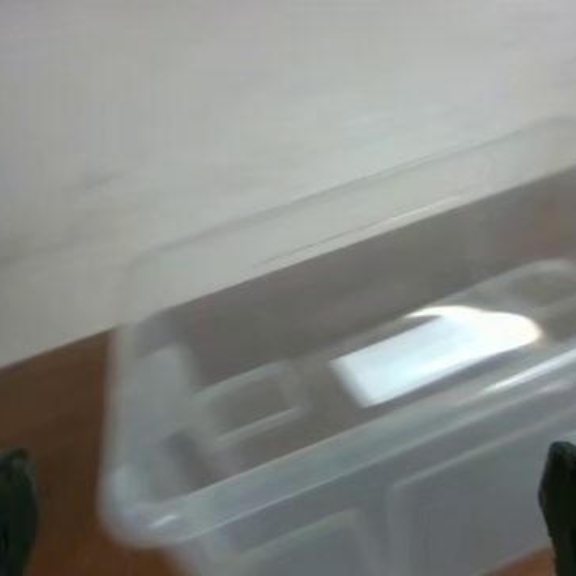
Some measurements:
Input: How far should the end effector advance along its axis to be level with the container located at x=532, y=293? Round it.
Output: 13 inches
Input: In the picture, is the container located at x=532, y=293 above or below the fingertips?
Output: above
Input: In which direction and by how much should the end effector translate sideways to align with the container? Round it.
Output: right 8 inches
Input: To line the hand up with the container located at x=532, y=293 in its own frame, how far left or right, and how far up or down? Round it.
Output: right 8 inches, down 5 inches
